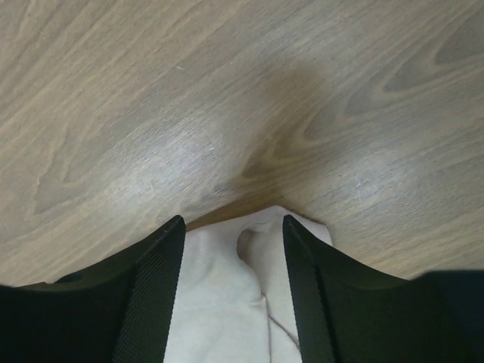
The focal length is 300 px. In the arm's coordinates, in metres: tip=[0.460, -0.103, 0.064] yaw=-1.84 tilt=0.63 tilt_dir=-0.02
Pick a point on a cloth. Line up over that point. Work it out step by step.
Cloth: pixel (234, 311)
Going straight down, the gripper lands at: (247, 195)
Error right in the image ≈ -0.011 m
Error up in the image ≈ -0.092 m
Image right, in the arm's axes = (cos(yaw), sin(yaw)) = (cos(-1.84), sin(-1.84)) = (-0.266, -0.964)
Image up, in the arm's axes = (-sin(yaw), cos(yaw)) = (0.964, -0.266)
Move = error right * image right + error up * image up = -0.011 * (-0.266, -0.964) + (-0.092) * (0.964, -0.266) = (-0.086, 0.035) m
Target = tip + move = (0.460, -0.103) + (-0.086, 0.035) = (0.374, -0.068) m
Length of the move = sqrt((-0.086)^2 + 0.035^2) = 0.093 m
Lined up to begin with (within 0.02 m)? 0.093 >= 0.02, so no
